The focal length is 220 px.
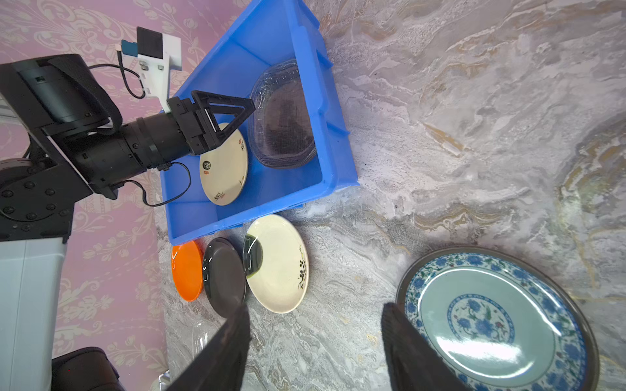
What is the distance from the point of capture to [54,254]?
0.221 meters

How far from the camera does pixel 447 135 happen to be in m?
0.240

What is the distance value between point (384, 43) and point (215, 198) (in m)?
0.386

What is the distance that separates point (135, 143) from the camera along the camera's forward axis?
255 millimetres

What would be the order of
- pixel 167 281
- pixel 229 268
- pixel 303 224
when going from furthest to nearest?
1. pixel 167 281
2. pixel 229 268
3. pixel 303 224

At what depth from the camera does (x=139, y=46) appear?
0.256m

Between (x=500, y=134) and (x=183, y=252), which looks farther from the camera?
(x=183, y=252)

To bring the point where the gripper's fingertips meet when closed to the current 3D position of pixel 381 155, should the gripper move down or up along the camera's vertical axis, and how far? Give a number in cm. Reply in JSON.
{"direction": "up", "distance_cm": 9.4}

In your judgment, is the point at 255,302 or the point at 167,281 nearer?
the point at 255,302

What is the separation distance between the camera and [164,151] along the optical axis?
27.3 centimetres

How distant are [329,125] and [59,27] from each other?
0.540 meters

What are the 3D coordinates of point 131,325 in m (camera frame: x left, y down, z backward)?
(0.534, 0.367, -0.644)

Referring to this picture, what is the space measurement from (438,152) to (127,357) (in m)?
0.905

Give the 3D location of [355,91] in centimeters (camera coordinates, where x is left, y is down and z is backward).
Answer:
(-5.8, -12.8, -30.1)

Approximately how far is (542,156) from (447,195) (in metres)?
0.081

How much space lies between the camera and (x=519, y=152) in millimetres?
207

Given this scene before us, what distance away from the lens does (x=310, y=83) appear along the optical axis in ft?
0.735

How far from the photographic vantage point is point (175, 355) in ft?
1.993

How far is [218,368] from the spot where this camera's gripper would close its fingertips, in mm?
41

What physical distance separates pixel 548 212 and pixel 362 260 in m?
0.188

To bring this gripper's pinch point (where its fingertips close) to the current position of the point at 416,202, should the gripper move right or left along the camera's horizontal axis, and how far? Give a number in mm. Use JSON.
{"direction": "right", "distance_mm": 121}

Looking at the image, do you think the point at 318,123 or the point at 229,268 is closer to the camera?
the point at 318,123

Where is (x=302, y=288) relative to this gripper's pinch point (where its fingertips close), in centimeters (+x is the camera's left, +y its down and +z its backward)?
(1.7, 9.0, -24.4)

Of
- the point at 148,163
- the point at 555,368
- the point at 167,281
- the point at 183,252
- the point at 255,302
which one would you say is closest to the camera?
the point at 555,368

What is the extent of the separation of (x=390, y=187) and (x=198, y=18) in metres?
0.467

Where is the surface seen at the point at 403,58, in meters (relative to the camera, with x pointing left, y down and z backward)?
(-0.109, -0.150, -0.266)

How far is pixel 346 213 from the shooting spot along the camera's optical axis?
1.015 ft
